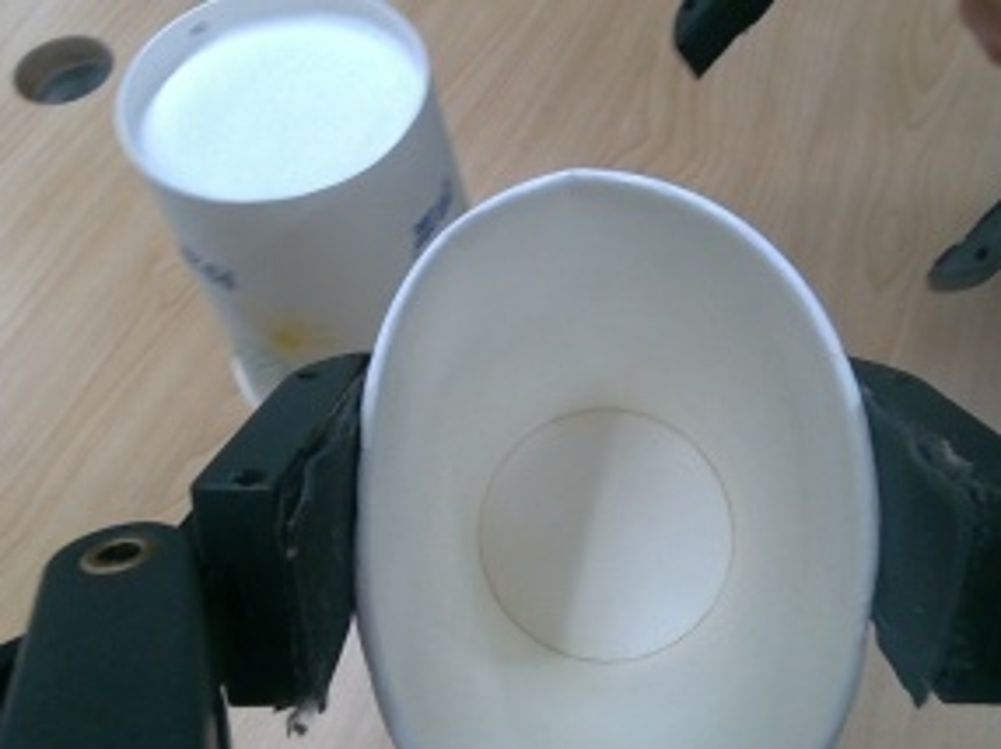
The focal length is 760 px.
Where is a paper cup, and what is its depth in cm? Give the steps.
Pixel: (278, 113)
Endpoints: (173, 232), (436, 102)
Apparent span = √((436 − 173)² + (232 − 102)²) = 293 px
True span ≈ 5.1 cm
Depth = focal length × true span / apparent span = 760 × 5.1 / 293 = 13.2 cm
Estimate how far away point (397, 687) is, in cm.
8.8
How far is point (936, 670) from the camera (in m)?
0.077
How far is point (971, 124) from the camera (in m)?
0.365
